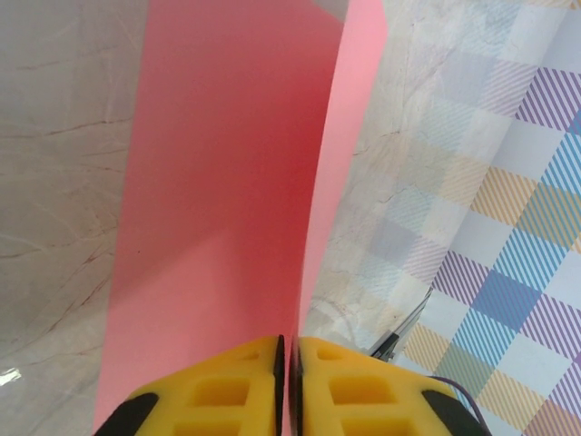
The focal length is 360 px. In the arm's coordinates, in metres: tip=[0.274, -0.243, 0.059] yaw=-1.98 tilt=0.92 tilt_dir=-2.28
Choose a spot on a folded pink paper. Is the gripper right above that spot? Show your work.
Folded pink paper: at (218, 182)
Going straight down, the gripper lands at: (185, 279)
Error right in the image ~ 0.018 m
Error up in the image ~ 0.026 m
Image right, in the arm's axes = (cos(yaw), sin(yaw)) = (cos(-1.98), sin(-1.98)) = (-0.398, -0.917)
Image up, in the arm's axes = (-sin(yaw), cos(yaw)) = (0.917, -0.398)
Move = error right * image right + error up * image up = 0.018 * (-0.398, -0.917) + 0.026 * (0.917, -0.398) = (0.017, -0.027) m
New position = tip + move = (0.274, -0.243) + (0.017, -0.027) = (0.291, -0.270) m
Length of the move = sqrt(0.017**2 + (-0.027)**2) = 0.032 m
Lined up (within 0.02 m)? 0.032 >= 0.02, so no
